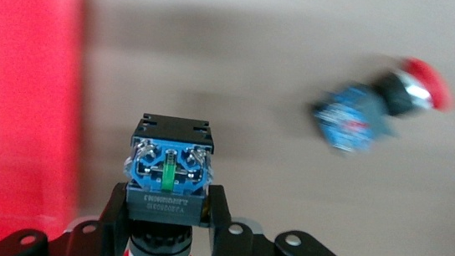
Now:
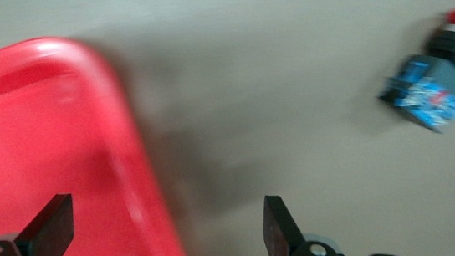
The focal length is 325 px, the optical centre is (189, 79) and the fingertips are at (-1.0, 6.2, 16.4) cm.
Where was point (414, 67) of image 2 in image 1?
[351, 92]
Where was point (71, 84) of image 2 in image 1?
out of view
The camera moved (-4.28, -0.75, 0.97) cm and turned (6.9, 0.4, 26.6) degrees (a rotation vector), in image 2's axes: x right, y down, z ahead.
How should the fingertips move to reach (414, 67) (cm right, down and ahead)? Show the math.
In image 1: (351, 92)
Lens distortion: small
Without the rotation = (351, 92) rotated by (-6.9, -0.4, -26.6) degrees = (346, 57)
Disparity in x = 346 - 414 = -68 px
Pixels from centre = 346 - 189 = 157 px
Depth = (focal length × move right - pixels from centre × move ahead) / disparity = (325 × (-4.28) - 157 × 0.97) / (-68) = (-1391 - 152.29) / (-68) = -1543.29 / (-68) = 22.7 cm
Right of the camera ≈ 15.9 cm
Down from the camera ≈ -0.9 cm
Offset = (right, down, depth) - fingertips = (15.9, -0.9, 22.7) - (-1.0, 6.2, 16.4) = (16.9, -7.1, 6.3) cm
Between the fingers? no
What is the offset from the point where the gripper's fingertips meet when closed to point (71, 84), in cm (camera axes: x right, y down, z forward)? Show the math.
In image 1: out of view, so can't triangulate
Depth ≈ 20.5 cm
Right of the camera = (x - centre x) × depth / focal length = (71 - 189) × 20.5 / 325 = -7.4 cm
Down from the camera = (y - centre y) × depth / focal length = (84 - 79) × 20.5 / 325 = 0.3 cm
Offset = (right, down, depth) - fingertips = (-7.4, 0.3, 20.5) - (-1.0, 6.2, 16.4) = (-6.4, -5.9, 4.1) cm
Between the fingers? no
